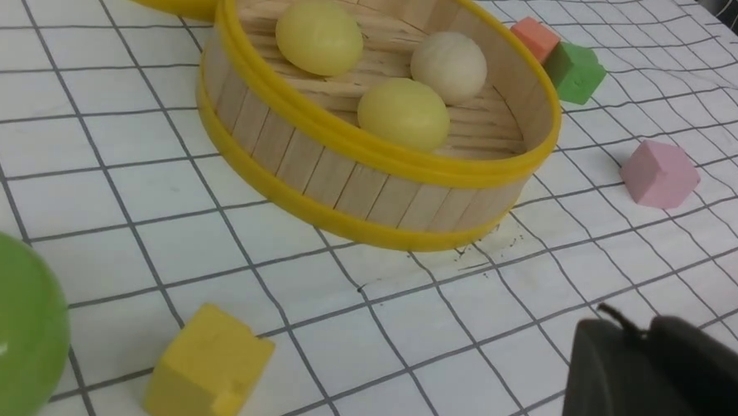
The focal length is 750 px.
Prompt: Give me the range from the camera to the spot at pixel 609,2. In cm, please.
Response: 86.0 centimetres

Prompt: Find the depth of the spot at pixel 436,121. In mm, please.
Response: 427 millimetres

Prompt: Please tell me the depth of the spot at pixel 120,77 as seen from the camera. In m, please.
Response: 0.431 metres

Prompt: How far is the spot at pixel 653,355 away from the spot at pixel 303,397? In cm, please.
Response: 24.6 centimetres

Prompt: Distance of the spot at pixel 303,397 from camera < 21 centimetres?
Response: no

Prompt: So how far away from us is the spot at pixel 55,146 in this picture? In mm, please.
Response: 375 millimetres

